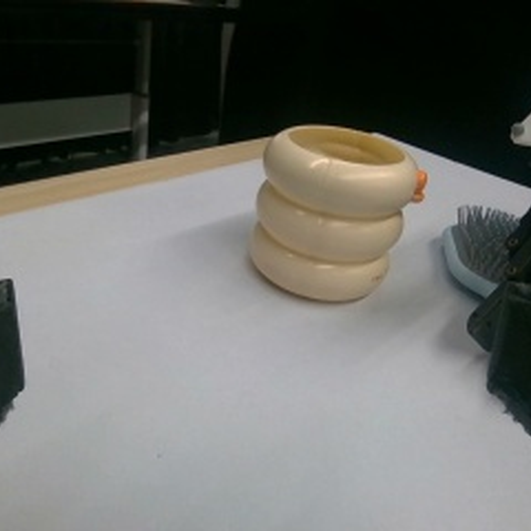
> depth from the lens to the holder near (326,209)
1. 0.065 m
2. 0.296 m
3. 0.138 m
2
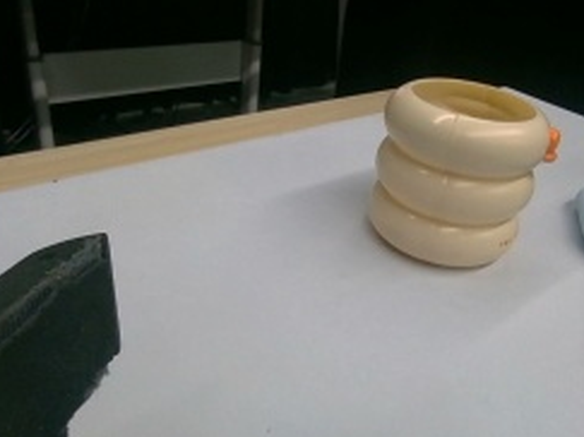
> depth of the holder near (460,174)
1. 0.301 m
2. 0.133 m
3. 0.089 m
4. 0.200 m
1
